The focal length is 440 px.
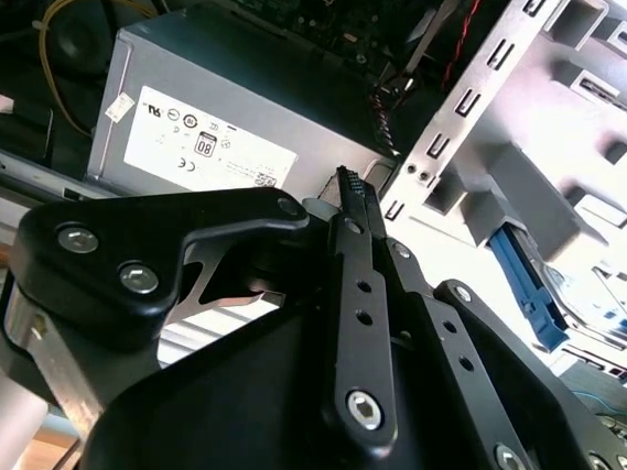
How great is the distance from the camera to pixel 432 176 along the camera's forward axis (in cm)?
20.0

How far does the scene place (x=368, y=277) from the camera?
9.8 cm

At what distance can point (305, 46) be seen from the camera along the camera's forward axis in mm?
317

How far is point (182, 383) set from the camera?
64 millimetres

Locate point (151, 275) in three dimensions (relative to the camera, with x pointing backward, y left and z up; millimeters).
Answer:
(-75, 28, -7)

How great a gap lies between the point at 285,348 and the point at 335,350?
0.036ft

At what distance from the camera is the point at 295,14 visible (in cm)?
30.4

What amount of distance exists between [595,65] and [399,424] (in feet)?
1.17

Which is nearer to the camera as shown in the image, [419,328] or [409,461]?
[409,461]

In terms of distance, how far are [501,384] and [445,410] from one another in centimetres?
2.8

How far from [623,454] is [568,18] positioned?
305mm

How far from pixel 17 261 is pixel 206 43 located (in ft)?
0.60

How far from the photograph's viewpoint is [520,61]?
0.33 meters

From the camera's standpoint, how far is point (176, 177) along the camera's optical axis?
22.2cm

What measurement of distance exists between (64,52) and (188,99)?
20.5cm

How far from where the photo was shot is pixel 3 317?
0.275 ft

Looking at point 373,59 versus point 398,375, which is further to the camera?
point 373,59

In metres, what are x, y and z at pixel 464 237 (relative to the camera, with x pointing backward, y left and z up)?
(-0.419, -0.145, -0.002)

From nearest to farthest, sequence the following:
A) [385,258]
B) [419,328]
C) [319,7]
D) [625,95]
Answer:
[419,328]
[385,258]
[319,7]
[625,95]

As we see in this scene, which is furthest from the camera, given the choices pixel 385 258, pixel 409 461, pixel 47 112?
pixel 47 112

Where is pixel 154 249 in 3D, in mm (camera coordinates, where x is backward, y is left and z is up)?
(-81, 29, -3)

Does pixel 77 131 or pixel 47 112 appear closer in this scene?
pixel 47 112

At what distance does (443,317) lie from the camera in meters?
0.09
